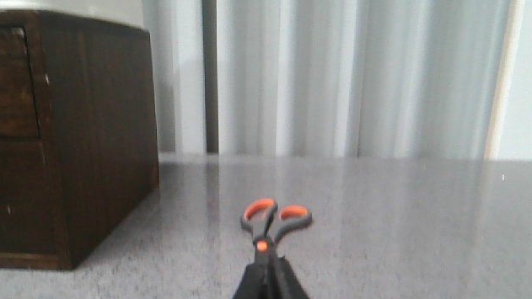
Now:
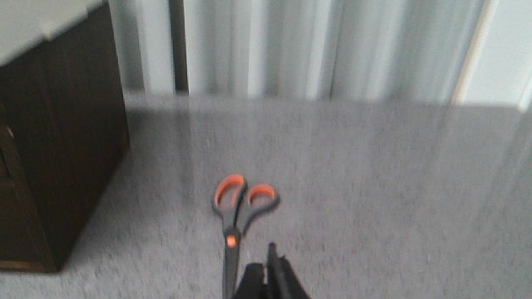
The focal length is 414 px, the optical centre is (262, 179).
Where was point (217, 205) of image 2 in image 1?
[247, 220]
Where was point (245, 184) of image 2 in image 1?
[276, 205]
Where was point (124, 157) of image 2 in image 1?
[152, 191]
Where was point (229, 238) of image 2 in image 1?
[260, 243]
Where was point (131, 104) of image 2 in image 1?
[163, 159]
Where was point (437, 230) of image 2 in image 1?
[495, 244]
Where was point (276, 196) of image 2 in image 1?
[310, 215]
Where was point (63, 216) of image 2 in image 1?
[86, 208]
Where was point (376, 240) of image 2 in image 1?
[426, 251]
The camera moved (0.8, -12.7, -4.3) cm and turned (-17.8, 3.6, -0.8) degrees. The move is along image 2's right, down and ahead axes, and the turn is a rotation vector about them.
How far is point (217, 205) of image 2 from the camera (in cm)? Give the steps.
In image 1: (247, 220)
Lens distortion: small
With the camera's turn undone = (247, 220) rotated by (17.8, -3.6, 0.8) degrees = (220, 89)
Disparity in y = 89 - 205 = -116 px
Pixels from centre = 89 - 179 = -90 px
Depth = (focal length * move down - pixels from centre * move ahead) / disparity = (414 * (-12.7) - (-90) * (-4.3)) / (-116) = (-5257.8 - 387) / (-116) = -5644.8 / (-116) = 48.7 cm
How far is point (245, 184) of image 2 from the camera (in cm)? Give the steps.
In image 1: (276, 205)
Lens distortion: small
With the camera's turn undone = (276, 205) rotated by (17.8, -3.6, 0.8) degrees = (250, 74)
Disparity in y = 74 - 184 = -110 px
Pixels from centre = 74 - 179 = -105 px
Depth = (focal length * move down - pixels from centre * move ahead) / disparity = (414 * (-12.7) - (-105) * (-4.3)) / (-110) = (-5257.8 - 451.5) / (-110) = -5709.3 / (-110) = 51.9 cm
